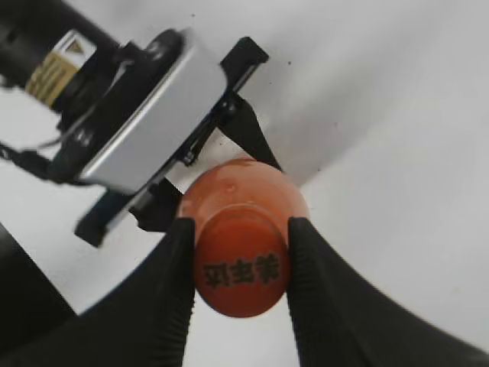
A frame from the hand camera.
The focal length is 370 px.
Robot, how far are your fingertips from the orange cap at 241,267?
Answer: 2 centimetres.
